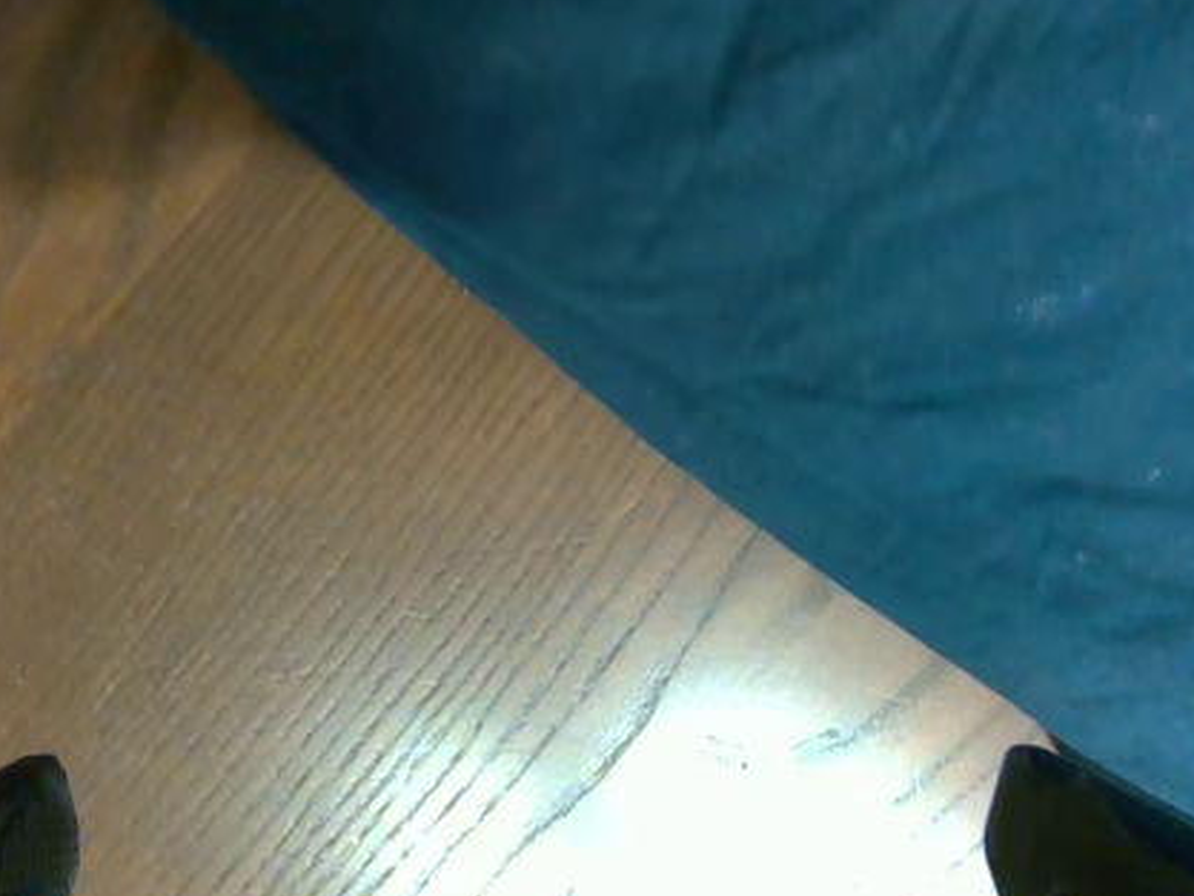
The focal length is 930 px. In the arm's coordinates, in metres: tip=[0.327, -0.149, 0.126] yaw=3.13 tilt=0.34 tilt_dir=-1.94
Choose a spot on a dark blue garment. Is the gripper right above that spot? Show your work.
Dark blue garment: at (974, 247)
Where the gripper would land: (457, 573)
Gap right in the picture ≈ 0.116 m
Gap up in the picture ≈ 0.078 m
Picture right, in the arm's axes = (cos(yaw), sin(yaw)) = (cos(3.13), sin(3.13)) = (-1.000, 0.012)
Picture up, in the arm's axes = (-sin(yaw), cos(yaw)) = (-0.012, -1.000)
Move = gap right × picture right + gap up × picture up = 0.116 × (-1.000, 0.012) + 0.078 × (-0.012, -1.000) = (-0.117, -0.077) m
Target = tip + move = (0.327, -0.149) + (-0.117, -0.077) = (0.210, -0.226) m
Distance to move = √((-0.117)² + (-0.077)²) = 0.140 m
Lined up (within 0.02 m)? 0.140 ≥ 0.02, so no
